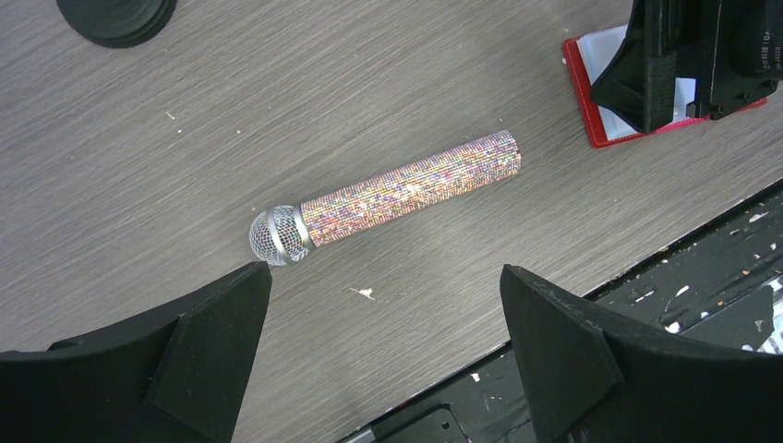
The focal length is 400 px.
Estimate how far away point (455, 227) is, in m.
0.36
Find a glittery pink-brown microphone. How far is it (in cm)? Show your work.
Location: (292, 230)
Endpoints: (252, 248), (515, 143)
Span in pixels = sqrt((515 - 252)^2 + (248 - 143)^2) = 283 px
Real span ≈ 22.7 cm
Distance = focal length * real span / span in pixels = 400 * 22.7 / 283 = 32.1 cm
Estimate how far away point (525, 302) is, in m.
0.12
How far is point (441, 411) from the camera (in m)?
0.34
